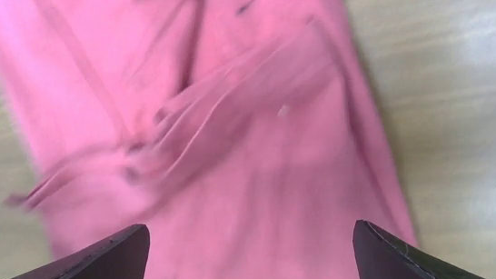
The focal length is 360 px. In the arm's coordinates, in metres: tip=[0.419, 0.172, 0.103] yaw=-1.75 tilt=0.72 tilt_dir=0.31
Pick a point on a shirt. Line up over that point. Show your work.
Shirt: at (243, 218)
Going straight down, the gripper lands at: (300, 188)
Gap right in the image ≈ -0.039 m
Gap up in the image ≈ -0.023 m
Image right, in the arm's axes = (cos(yaw), sin(yaw)) = (cos(-1.75), sin(-1.75)) = (-0.178, -0.984)
Image up, in the arm's axes = (-sin(yaw), cos(yaw)) = (0.984, -0.178)
Move = gap right * image right + gap up * image up = -0.039 * (-0.178, -0.984) + (-0.023) * (0.984, -0.178) = (-0.016, 0.042) m
Target = tip + move = (0.419, 0.172) + (-0.016, 0.042) = (0.403, 0.214) m
Distance to move = sqrt((-0.016)^2 + 0.042^2) = 0.045 m
Already lined up (within 0.02 m)? 0.045 >= 0.02, so no
